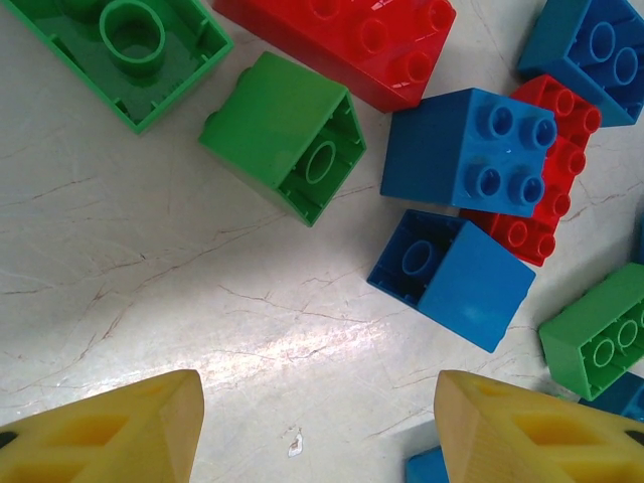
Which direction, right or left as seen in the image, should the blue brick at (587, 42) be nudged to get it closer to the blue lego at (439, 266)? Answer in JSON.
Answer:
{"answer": "left"}
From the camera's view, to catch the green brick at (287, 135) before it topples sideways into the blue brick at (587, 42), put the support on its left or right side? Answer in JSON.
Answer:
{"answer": "right"}
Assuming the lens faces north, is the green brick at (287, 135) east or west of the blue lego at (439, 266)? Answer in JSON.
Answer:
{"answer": "west"}
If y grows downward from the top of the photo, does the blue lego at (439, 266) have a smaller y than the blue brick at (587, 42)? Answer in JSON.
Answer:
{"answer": "no"}
